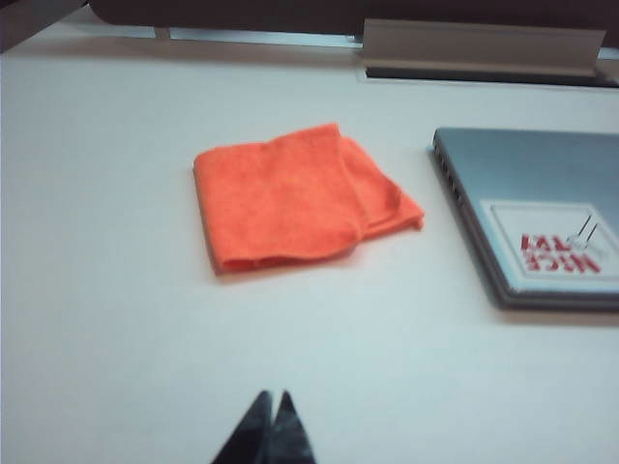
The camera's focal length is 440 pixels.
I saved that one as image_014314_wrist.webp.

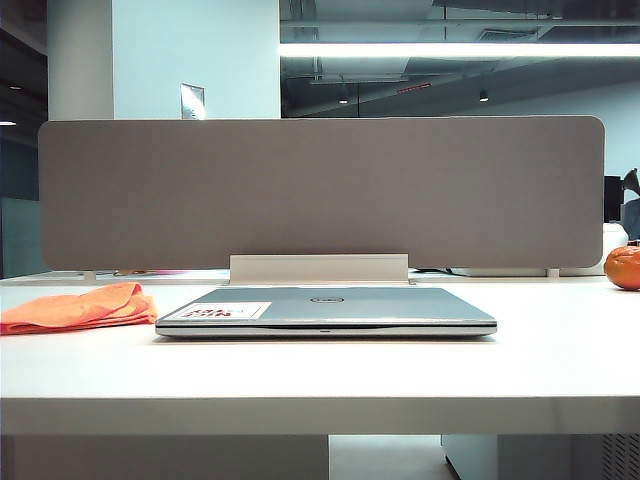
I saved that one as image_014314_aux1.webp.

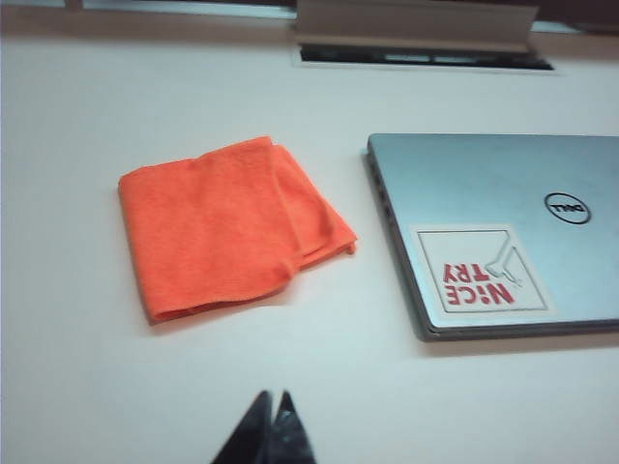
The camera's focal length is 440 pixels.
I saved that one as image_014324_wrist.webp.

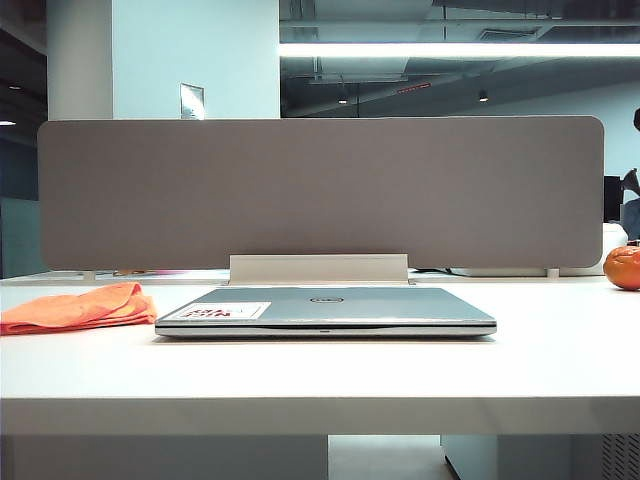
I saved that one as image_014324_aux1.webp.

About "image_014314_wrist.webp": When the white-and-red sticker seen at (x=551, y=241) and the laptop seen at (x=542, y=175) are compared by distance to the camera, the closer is the white-and-red sticker.
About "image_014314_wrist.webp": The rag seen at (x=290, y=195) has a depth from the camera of fourteen inches.
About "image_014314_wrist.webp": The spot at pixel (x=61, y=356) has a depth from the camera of ten inches.
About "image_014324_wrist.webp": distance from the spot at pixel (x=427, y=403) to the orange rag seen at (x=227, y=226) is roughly eight inches
